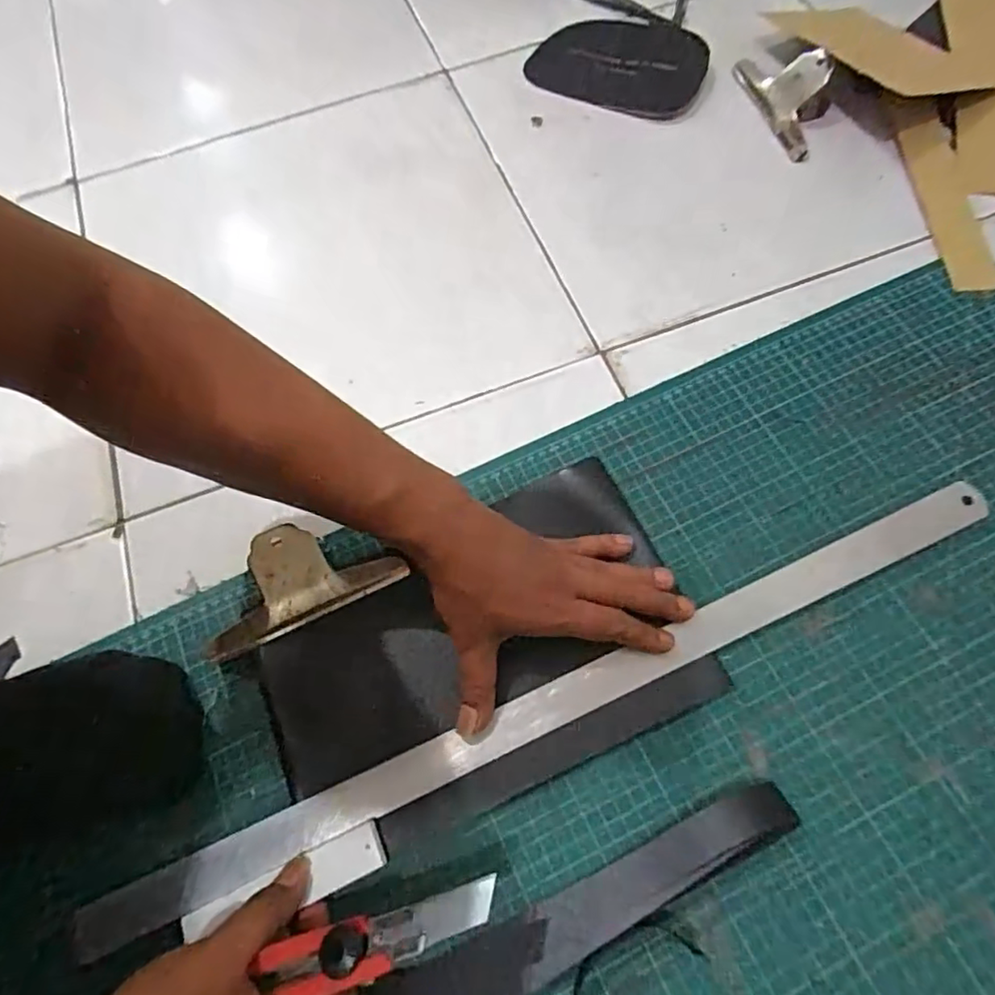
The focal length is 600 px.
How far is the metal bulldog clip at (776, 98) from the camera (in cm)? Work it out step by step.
Endpoints: (802, 51), (802, 161)
Real span ≈ 10.7 cm
Span in the image = 161 − 51 = 110 px
Depth = focal length × real span ÷ span in the image = 600 × 10.7 ÷ 110 = 58.4 cm
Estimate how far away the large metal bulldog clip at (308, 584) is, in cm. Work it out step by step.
Endpoints: (207, 656), (406, 562)
Real span ≈ 15.1 cm
Span in the image = √((406 − 207)² + (656 − 562)²) = 220 px
Depth = focal length × real span ÷ span in the image = 600 × 15.1 ÷ 220 = 41.2 cm
